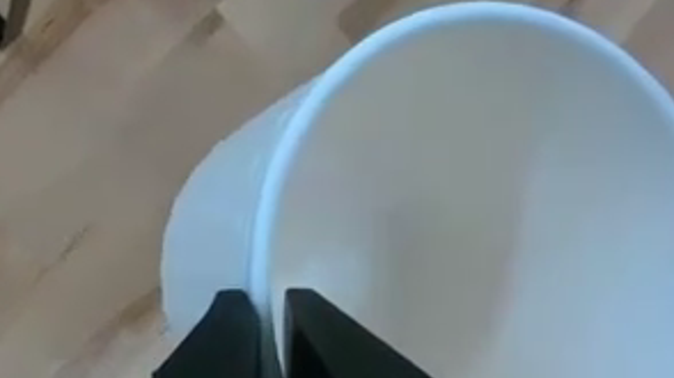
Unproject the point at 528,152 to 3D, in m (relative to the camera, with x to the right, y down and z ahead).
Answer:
(0.039, -0.008, 0.165)

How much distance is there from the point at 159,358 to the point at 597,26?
0.319 m

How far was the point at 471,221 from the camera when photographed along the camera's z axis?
0.594ft

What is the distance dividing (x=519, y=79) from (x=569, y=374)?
0.060m

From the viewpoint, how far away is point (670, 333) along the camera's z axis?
148 millimetres

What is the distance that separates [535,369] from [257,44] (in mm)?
235

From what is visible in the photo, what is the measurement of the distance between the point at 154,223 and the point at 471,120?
0.195 meters

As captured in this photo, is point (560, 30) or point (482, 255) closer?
point (560, 30)

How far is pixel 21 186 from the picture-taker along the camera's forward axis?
296mm

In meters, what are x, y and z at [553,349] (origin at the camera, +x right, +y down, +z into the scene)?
(0.044, 0.034, 0.165)

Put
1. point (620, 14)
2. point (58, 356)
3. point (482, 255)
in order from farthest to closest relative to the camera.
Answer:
point (620, 14) > point (58, 356) > point (482, 255)

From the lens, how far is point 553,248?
0.561 ft

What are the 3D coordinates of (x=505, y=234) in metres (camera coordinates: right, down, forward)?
(0.037, 0.011, 0.178)

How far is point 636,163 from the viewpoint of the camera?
15.0cm

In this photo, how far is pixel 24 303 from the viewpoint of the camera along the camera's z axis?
0.955 feet

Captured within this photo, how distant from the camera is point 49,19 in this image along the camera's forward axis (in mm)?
309

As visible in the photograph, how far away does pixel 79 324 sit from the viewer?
11.87 inches

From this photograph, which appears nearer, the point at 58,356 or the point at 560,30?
the point at 560,30

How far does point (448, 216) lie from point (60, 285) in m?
0.187

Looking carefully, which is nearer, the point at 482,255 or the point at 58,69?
the point at 482,255

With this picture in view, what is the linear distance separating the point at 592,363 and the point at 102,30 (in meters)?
0.248

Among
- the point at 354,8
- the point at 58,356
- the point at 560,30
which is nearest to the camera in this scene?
the point at 560,30

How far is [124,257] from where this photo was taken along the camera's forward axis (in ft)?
1.032
